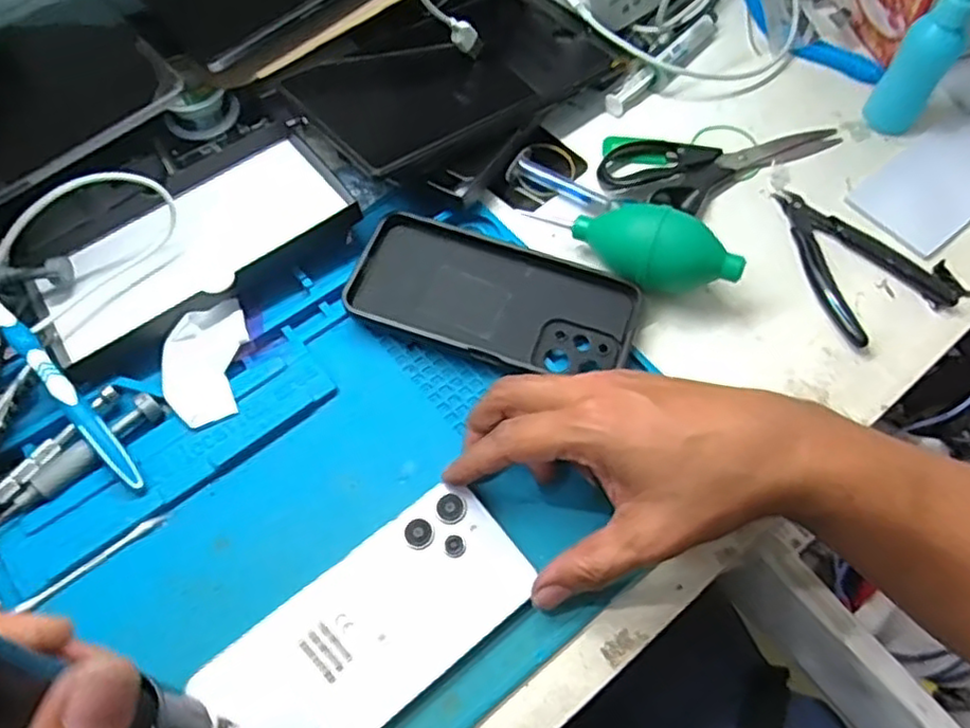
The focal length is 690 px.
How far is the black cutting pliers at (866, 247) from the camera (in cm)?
44.5
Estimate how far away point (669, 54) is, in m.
0.514
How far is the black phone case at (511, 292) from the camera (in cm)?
42.5
